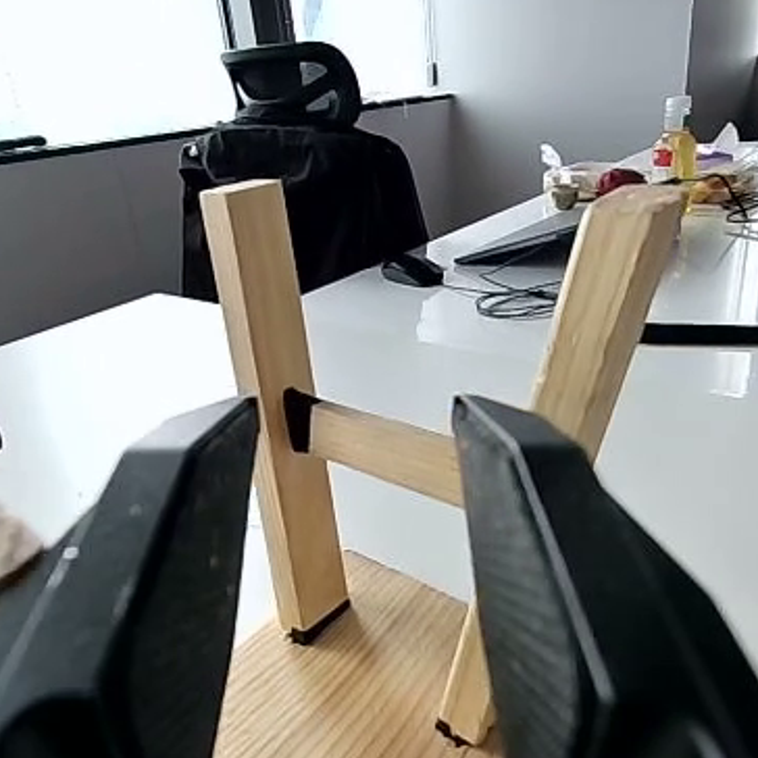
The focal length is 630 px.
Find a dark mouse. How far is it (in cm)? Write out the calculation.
Location: (409, 269)
Edge pixels: (382, 269), (442, 269)
Apparent size = 442 − 382 = 60 px
Physical size ≈ 9.4 cm
Depth = focal length × physical size ÷ apparent size = 630 × 9.4 ÷ 60 = 98.7 cm
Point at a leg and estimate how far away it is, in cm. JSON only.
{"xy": [242, 213], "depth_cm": 26.4}
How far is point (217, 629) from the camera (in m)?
0.08
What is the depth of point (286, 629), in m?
0.33
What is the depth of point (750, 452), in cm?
45.4
